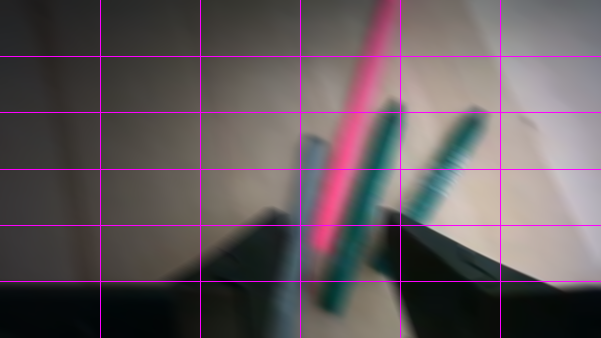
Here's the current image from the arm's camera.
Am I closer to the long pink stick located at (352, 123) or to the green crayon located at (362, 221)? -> closer: the green crayon
